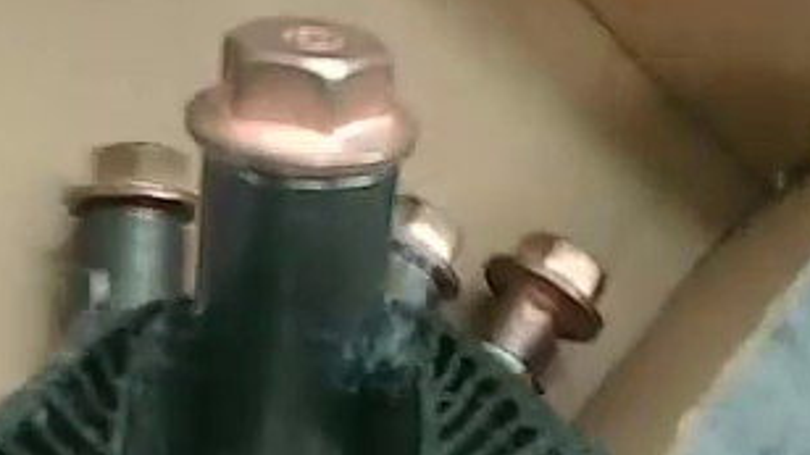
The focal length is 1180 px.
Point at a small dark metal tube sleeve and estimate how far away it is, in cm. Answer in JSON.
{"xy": [295, 251], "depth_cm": 10.6}
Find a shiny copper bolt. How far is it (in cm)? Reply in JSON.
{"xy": [545, 285], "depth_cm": 17.9}
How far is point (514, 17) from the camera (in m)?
0.22
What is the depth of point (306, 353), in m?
0.11
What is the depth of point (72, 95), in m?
0.20
